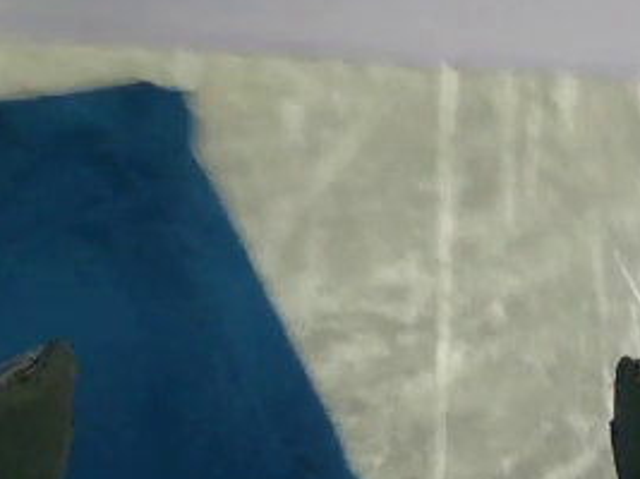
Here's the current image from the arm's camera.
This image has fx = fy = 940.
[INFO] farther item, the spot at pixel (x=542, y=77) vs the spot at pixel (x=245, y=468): spot at pixel (x=542, y=77)
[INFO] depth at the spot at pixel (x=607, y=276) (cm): 52.9
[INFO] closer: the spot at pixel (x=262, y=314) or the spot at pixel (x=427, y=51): spot at pixel (x=262, y=314)
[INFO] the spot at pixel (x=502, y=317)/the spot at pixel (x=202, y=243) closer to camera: spot at pixel (x=202, y=243)
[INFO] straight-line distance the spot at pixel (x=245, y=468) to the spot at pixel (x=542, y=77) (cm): 29.1
